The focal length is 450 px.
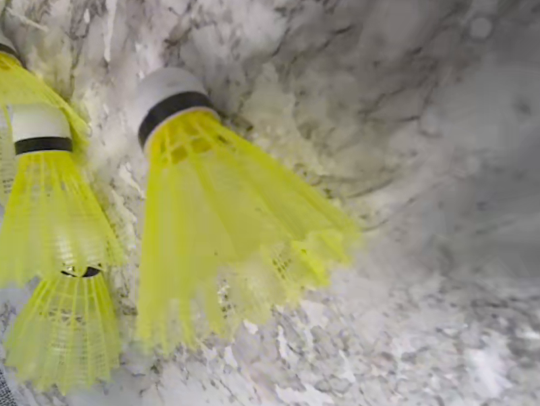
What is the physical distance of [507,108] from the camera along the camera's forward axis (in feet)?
0.341

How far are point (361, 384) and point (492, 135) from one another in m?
0.083

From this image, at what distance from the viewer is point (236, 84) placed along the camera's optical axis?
145 mm

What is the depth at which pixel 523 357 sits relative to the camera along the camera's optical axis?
0.384ft

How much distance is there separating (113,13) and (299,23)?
84mm

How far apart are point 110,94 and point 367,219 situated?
12.0cm

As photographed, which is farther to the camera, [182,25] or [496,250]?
[182,25]

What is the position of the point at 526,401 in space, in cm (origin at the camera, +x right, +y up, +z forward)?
(6.1, -4.6, 11.9)

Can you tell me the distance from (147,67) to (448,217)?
0.374ft

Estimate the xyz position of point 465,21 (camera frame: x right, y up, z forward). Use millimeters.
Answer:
(39, 34, 104)

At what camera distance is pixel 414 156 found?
0.389ft

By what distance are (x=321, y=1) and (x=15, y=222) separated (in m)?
0.155

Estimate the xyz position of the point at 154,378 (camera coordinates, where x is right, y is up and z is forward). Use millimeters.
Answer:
(-67, -93, 245)

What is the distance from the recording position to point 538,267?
109 mm

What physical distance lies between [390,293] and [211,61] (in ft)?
0.283

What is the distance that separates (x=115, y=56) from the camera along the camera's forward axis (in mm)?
178

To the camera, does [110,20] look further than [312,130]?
Yes

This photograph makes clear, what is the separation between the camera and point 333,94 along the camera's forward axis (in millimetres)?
127

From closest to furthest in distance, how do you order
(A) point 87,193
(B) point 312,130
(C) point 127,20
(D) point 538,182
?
(D) point 538,182, (B) point 312,130, (C) point 127,20, (A) point 87,193

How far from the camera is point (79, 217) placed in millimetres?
193

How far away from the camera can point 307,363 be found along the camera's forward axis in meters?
0.163

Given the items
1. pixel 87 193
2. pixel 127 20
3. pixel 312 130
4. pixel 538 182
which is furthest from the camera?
pixel 87 193
